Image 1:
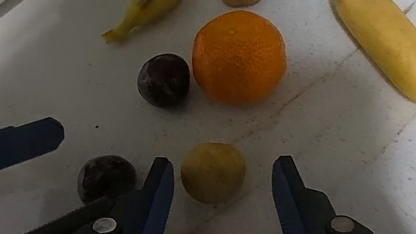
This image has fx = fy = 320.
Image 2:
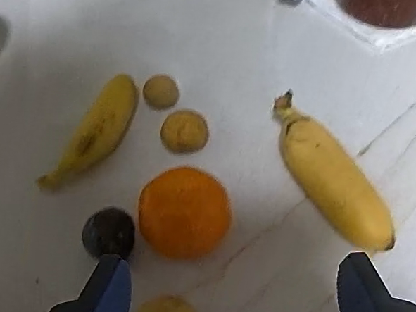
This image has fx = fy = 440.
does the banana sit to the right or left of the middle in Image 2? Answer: Right
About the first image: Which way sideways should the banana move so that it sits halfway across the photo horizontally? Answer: Left
